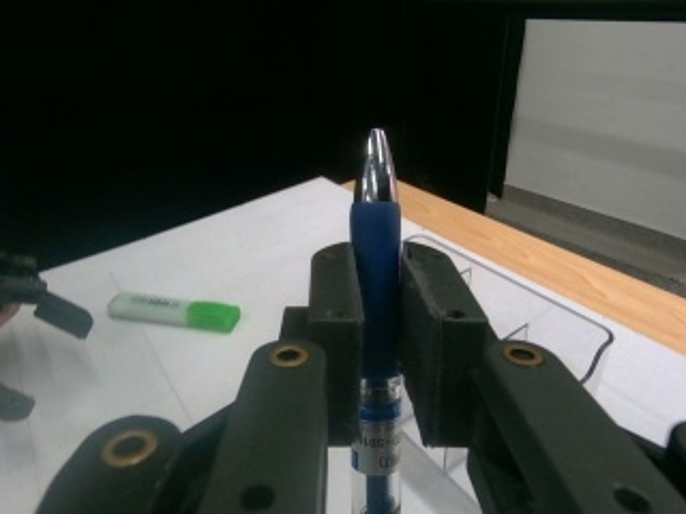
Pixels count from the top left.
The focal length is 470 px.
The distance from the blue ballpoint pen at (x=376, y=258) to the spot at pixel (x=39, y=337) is 40.3 cm.
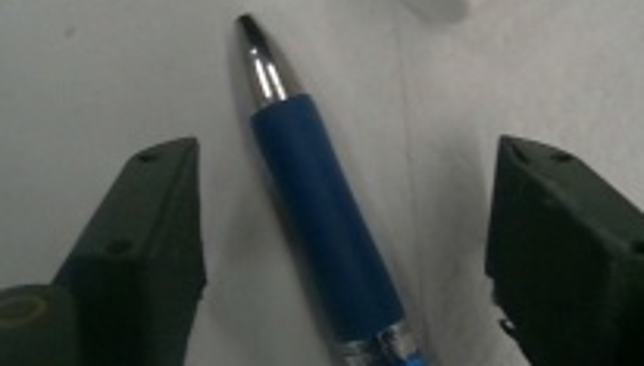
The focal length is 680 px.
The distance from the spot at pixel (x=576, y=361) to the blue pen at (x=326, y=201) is 4.4 cm.
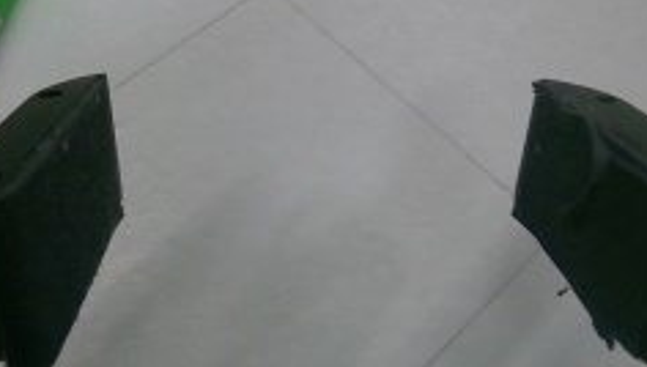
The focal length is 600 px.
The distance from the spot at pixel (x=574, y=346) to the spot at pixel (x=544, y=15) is 8.3 cm.
